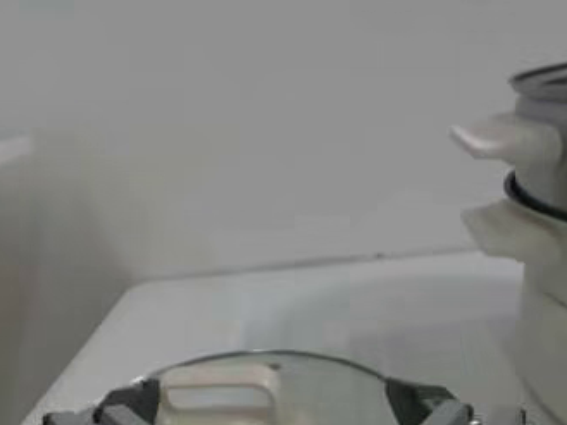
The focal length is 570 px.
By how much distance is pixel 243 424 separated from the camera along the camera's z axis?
352mm

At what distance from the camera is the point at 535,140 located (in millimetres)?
324

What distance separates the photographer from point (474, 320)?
1.724 feet

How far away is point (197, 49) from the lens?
2.162 ft

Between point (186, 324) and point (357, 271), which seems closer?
point (186, 324)

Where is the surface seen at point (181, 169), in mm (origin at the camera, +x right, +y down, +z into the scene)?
(-126, -52, 695)

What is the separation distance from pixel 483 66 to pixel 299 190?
0.246 m

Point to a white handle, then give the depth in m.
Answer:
(218, 396), 0.363 m

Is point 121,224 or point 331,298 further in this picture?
point 121,224

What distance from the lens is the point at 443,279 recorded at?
0.626 metres

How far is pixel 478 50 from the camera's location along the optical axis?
2.131ft

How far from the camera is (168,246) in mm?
720

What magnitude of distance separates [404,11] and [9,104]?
474 millimetres

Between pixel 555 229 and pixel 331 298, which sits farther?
pixel 331 298

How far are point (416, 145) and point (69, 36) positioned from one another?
16.64 inches

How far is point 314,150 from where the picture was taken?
68.4 centimetres

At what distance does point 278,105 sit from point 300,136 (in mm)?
44

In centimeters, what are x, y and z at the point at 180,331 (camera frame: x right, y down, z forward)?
(-10.7, 12.2, 56.9)
